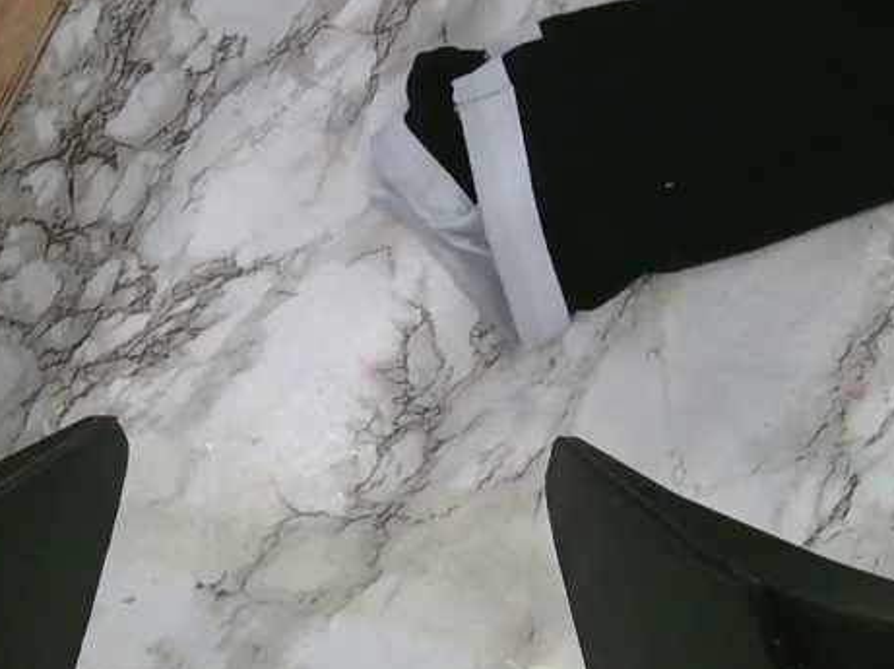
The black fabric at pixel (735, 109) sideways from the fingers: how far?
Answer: Compared with the fingertips, the black fabric at pixel (735, 109) sits off to the side by 5.4 inches right.
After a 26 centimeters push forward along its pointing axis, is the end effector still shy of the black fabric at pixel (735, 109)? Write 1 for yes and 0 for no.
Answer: 0
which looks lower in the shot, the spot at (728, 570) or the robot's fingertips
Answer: The spot at (728, 570) is lower in the shot.
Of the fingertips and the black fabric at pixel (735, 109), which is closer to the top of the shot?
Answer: The black fabric at pixel (735, 109) is nearer the top of the shot than the fingertips.
